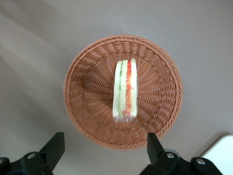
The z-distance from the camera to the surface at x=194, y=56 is 37.3 centimeters.
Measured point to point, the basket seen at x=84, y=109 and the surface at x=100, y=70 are 11.8 centimeters apart.
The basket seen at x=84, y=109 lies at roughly 39.1 centimeters from the camera.
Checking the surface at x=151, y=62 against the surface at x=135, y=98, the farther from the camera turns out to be the surface at x=151, y=62.
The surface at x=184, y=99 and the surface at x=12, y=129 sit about 53.0 centimeters from each other.
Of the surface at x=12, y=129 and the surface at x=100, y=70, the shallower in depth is the surface at x=100, y=70.
